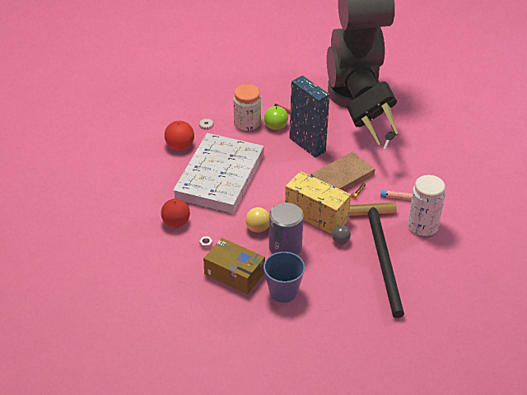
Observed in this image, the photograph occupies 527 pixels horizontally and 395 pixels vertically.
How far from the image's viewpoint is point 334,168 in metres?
2.323

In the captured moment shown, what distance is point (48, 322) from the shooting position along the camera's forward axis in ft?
6.583

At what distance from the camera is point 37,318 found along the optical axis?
6.603 ft

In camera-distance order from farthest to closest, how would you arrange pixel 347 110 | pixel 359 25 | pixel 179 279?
1. pixel 347 110
2. pixel 359 25
3. pixel 179 279

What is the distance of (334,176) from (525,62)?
742 mm

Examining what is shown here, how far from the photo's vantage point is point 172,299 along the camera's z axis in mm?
2054

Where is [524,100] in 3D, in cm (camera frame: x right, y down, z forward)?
(68.9, -25.6, 255.1)

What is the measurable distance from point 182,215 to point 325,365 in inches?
19.25

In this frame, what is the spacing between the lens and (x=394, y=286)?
2049 millimetres

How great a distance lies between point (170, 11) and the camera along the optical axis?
284.3 cm

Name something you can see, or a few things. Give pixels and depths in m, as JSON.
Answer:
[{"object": "ball", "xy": [341, 234], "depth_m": 2.142}]

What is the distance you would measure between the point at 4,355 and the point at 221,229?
55.5cm

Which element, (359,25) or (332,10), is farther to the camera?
(332,10)

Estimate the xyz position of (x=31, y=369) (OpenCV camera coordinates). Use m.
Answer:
(-0.461, 0.343, 1.920)

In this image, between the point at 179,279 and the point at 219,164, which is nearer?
the point at 179,279

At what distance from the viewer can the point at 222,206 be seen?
223.4 cm

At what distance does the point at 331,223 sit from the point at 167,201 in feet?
1.228

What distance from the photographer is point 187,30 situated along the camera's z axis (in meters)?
2.777
